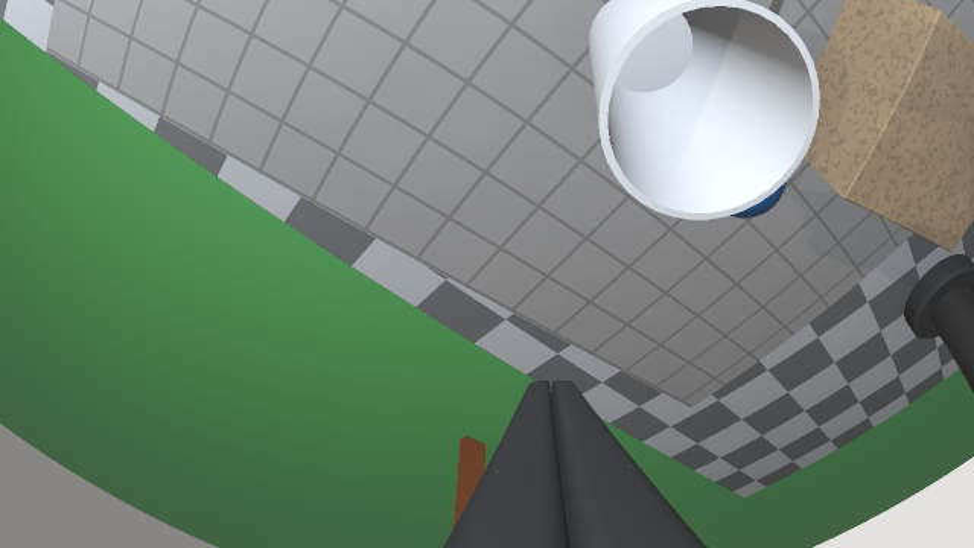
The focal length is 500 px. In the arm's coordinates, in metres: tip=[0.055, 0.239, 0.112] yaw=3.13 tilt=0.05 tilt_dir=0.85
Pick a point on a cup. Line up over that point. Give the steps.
Cup: at (700, 102)
Where the gripper would land: (524, 99)
Gap right in the picture ≈ 0.084 m
Gap up in the picture ≈ 0.016 m
Picture right, in the arm's axes = (cos(yaw), sin(yaw)) = (cos(3.13), sin(3.13)) = (-1.000, 0.012)
Picture up, in the arm's axes = (-sin(yaw), cos(yaw)) = (-0.012, -1.000)
Move = gap right × picture right + gap up × picture up = 0.084 × (-1.000, 0.012) + 0.016 × (-0.012, -1.000) = (-0.084, -0.015) m
Target = tip + move = (0.055, 0.239) + (-0.084, -0.015) = (-0.029, 0.224) m
Length of the move = √((-0.084)² + (-0.015)²) = 0.085 m
Lined up already (within 0.02 m)? 0.085 ≥ 0.02, so no
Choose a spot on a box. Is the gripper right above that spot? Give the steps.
Box: at (898, 116)
Where the gripper would land: (524, 99)
Gap right in the picture ≈ 0.175 m
Gap up in the picture ≈ 0.039 m (measured in the arm's xy plane; from this camera angle, the point appears below the landing spot)
Picture right, in the arm's axes = (cos(yaw), sin(yaw)) = (cos(3.13), sin(3.13)) = (-1.000, 0.012)
Picture up, in the arm's axes = (-sin(yaw), cos(yaw)) = (-0.012, -1.000)
Move = gap right × picture right + gap up × picture up = 0.175 × (-1.000, 0.012) + 0.039 × (-0.012, -1.000) = (-0.175, -0.037) m
Target = tip + move = (0.055, 0.239) + (-0.175, -0.037) = (-0.120, 0.202) m
Length of the move = √((-0.175)² + (-0.037)²) = 0.179 m
Lined up (within 0.02 m)? 0.179 ≥ 0.02, so no
